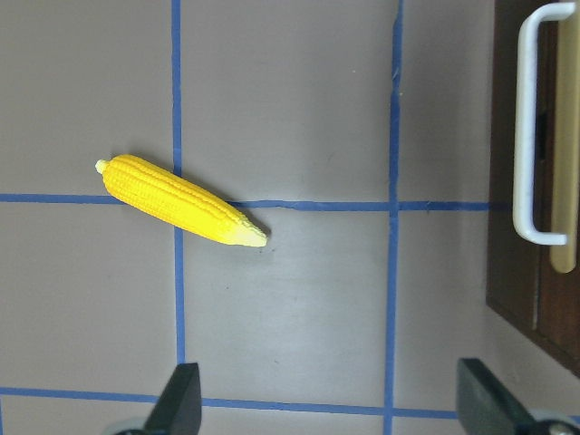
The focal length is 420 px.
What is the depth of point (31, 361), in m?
0.511
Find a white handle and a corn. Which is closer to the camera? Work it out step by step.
White handle: at (528, 44), depth ≈ 29.8 cm
Corn: at (136, 181), depth ≈ 42.1 cm
Comparison: 29.8 < 42.1
Closer to the camera: white handle
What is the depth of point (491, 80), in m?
0.434
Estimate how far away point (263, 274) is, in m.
0.479
